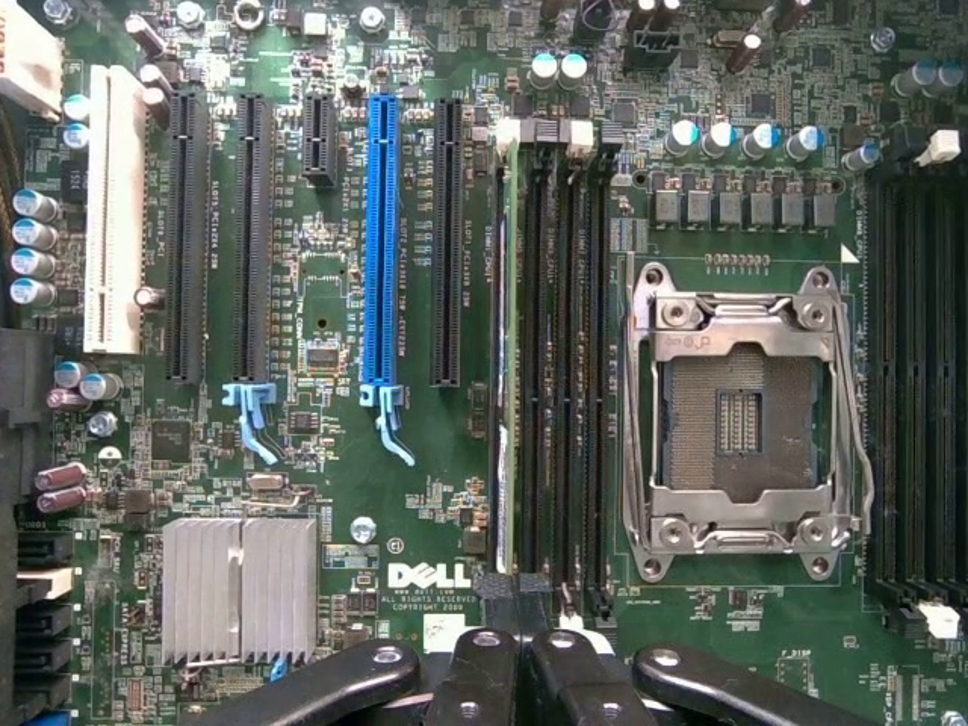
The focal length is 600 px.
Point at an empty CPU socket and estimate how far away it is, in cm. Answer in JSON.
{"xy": [744, 413], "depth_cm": 19.4}
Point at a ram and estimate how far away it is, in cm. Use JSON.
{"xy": [510, 348], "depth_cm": 18.3}
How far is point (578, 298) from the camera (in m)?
0.19
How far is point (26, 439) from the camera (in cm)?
17.5
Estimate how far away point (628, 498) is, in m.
0.19
